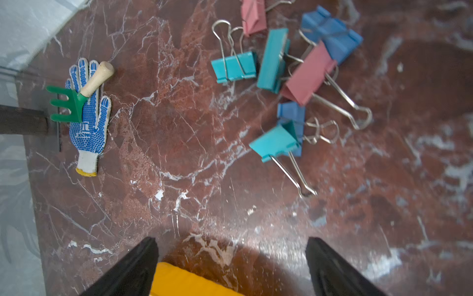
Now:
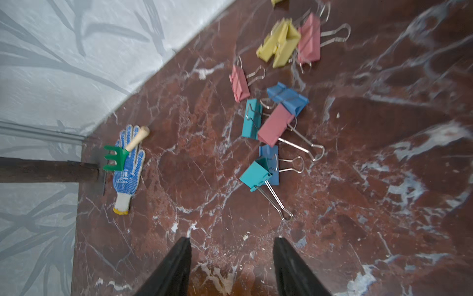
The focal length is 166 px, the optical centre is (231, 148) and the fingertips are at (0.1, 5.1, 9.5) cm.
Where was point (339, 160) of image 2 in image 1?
[388, 130]
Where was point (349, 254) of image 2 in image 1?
[376, 236]
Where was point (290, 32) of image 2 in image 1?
out of view
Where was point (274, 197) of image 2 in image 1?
[295, 170]
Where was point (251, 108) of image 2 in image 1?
[276, 45]
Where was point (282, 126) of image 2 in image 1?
[318, 77]
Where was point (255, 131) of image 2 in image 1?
[276, 82]
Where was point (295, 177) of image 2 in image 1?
[323, 147]
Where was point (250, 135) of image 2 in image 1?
[272, 87]
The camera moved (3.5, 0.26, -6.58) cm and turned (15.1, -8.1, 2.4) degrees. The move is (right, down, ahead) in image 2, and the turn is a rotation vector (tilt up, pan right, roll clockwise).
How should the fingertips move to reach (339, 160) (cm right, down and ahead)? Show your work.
In image 1: (388, 130)
Lens distortion: small
Without the rotation = (388, 130) rotated by (-15.1, 8.1, -2.4) degrees = (440, 166)
Parallax in x = 440 - 339 = 101 px
Pixels from centre = 440 - 231 = 209 px
Depth = (focal length * move right - pixels from centre * move ahead) / parallax = (166 * 3.5 - 209 * (-6.58)) / 101 = (581 - (-1375.22)) / 101 = 1956.22 / 101 = 19.4 cm
Right of the camera: about 12.7 cm
Down from the camera: about 1.2 cm
From the fingertips = (right, down, depth) - fingertips = (12.7, 1.2, 19.4) - (0.1, 5.1, 9.5) = (12.6, -3.9, 9.9) cm
Between the fingers? no
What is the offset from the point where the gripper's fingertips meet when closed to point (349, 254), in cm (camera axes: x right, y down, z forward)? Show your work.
In image 1: (376, 236)
Lens distortion: small
Without the rotation = (376, 236) rotated by (-15.1, 8.1, -2.4) degrees = (473, 318)
Parallax in x = 473 - 349 = 124 px
Pixels from centre = 473 - 231 = 242 px
Depth = (focal length * move right - pixels from centre * move ahead) / parallax = (166 * 3.5 - 242 * (-6.58)) / 124 = (581 - (-1592.36)) / 124 = 2173.36 / 124 = 17.5 cm
Right of the camera: about 12.5 cm
Down from the camera: about 10.4 cm
From the fingertips = (right, down, depth) - fingertips = (12.5, 10.4, 17.5) - (0.1, 5.1, 9.5) = (12.4, 5.3, 8.0) cm
Between the fingers? no
